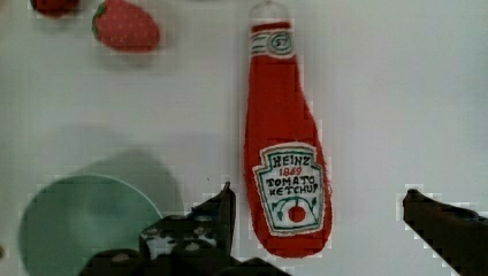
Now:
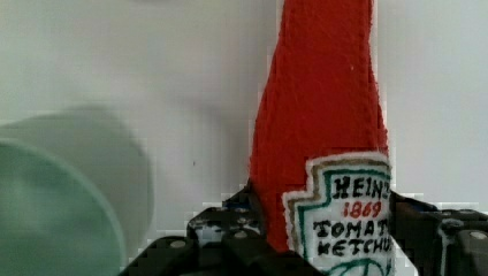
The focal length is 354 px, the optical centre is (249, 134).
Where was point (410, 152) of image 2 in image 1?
[370, 119]
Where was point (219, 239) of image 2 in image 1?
on the gripper
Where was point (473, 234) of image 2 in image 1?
on the gripper
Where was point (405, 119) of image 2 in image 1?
[364, 98]
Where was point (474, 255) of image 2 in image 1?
on the gripper
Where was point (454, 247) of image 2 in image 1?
on the gripper
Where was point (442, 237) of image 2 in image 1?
on the gripper
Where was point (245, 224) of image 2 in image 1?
on the gripper
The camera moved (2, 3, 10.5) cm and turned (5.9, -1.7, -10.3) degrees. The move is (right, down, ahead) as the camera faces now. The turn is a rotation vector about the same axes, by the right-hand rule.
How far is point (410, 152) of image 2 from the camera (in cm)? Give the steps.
In image 1: (370, 119)
Lens distortion: small
Without the rotation = (370, 119) rotated by (-5.9, 1.7, 10.3) degrees = (380, 179)
Parallax in x = 380 - 410 = -30 px
Pixels from centre = 380 - 249 = 131 px
Depth = (focal length · move right - pixels from centre · move ahead) / parallax = (354 · 2 - 131 · 10.5) / (-30) = (708 - 1375.5) / (-30) = -667.5 / (-30) = 22.2 cm
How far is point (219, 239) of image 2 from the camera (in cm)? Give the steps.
In image 1: it moves with the camera, so can't triangulate
Depth ≈ 11.5 cm
